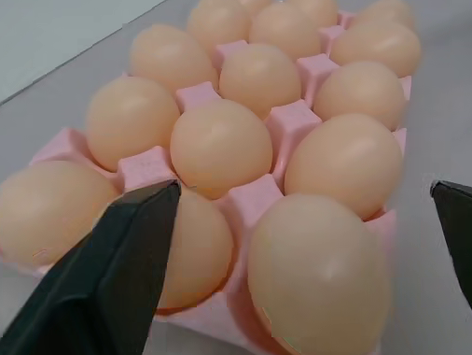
### For a 2 centimetres opening, is the corner egg at 318,279 narrow enough? Write 1 for yes and 0 for no.
0

### At what distance from the camera does the pale pink egg carton at 295,122 appear? No need to be exact. Spell it out.
Fifteen centimetres.

### What is the distance between the pale pink egg carton at 295,122 and the corner egg at 318,279, measured point to point? No need to be exact. Spell it out.
Eight centimetres.

